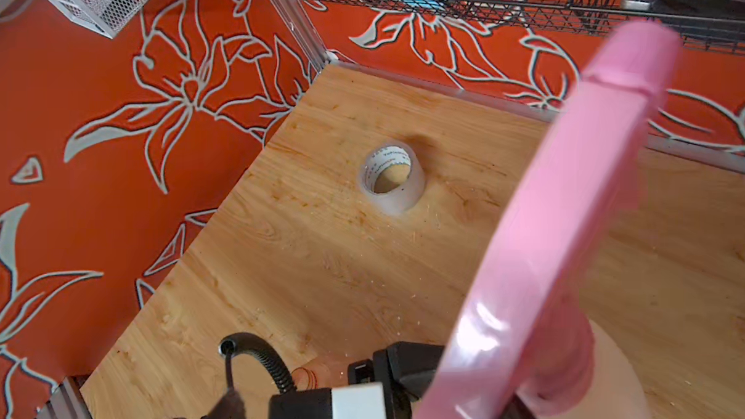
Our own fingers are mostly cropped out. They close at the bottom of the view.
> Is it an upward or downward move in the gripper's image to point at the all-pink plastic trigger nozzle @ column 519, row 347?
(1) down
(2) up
(2) up
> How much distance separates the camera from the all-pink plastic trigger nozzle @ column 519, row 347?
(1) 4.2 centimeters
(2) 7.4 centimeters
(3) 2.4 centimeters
(2) 7.4 centimeters
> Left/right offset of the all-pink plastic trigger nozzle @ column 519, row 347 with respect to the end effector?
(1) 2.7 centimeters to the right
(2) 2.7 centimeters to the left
(1) 2.7 centimeters to the right
